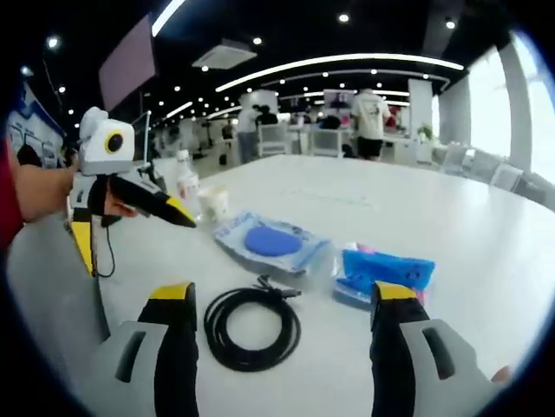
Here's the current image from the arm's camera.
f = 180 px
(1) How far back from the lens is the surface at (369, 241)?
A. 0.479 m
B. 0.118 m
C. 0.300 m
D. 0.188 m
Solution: C. 0.300 m
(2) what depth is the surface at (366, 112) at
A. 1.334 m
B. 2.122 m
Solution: B. 2.122 m
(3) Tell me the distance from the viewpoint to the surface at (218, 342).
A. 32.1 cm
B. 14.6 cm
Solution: B. 14.6 cm
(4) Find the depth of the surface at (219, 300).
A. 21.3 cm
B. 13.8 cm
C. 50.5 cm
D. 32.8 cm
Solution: A. 21.3 cm
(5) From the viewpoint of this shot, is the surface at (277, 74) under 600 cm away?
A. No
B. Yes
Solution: B. Yes
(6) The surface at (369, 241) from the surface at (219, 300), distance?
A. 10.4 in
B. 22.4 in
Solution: A. 10.4 in
